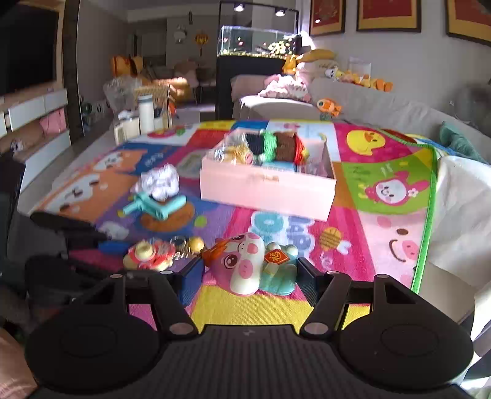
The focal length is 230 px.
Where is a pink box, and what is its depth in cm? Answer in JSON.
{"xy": [248, 186], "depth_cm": 32.7}
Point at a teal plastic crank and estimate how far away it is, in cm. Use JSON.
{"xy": [142, 203], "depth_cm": 31.8}
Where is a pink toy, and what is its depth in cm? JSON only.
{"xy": [234, 261], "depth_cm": 12.2}
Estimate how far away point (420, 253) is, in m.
0.265
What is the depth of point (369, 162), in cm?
49.8
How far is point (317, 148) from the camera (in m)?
0.458
